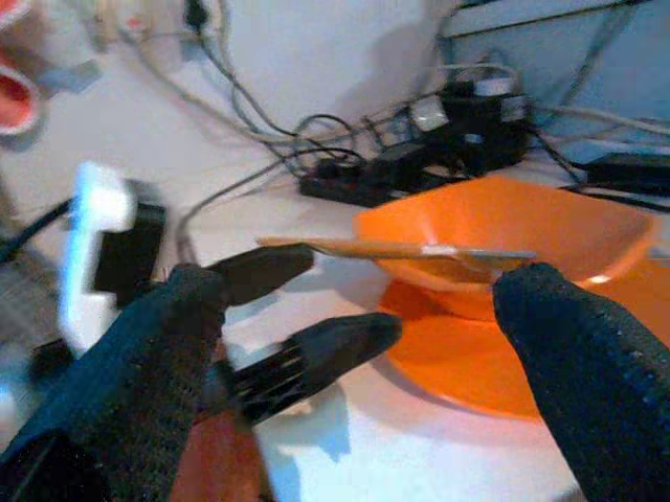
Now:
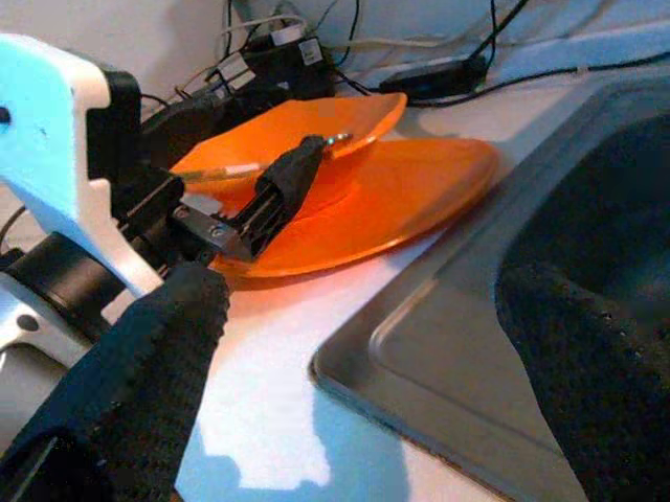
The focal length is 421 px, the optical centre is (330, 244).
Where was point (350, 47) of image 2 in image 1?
[560, 112]
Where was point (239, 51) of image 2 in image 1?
[436, 93]
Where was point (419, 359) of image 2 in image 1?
out of view
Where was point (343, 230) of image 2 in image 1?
hidden
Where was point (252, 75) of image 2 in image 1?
[444, 121]
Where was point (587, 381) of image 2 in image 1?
on the gripper
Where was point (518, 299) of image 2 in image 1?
on the gripper
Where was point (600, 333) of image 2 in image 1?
on the gripper
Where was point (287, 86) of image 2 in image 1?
[477, 140]
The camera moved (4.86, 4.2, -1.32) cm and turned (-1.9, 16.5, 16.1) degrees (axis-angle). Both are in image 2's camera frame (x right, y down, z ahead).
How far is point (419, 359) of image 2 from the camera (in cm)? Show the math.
Match in image 1: out of view, so can't triangulate
Depth by eye ≈ 18.1 cm
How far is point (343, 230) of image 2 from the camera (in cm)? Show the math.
Match in image 1: hidden, so can't triangulate
Depth by eye ≈ 29.1 cm
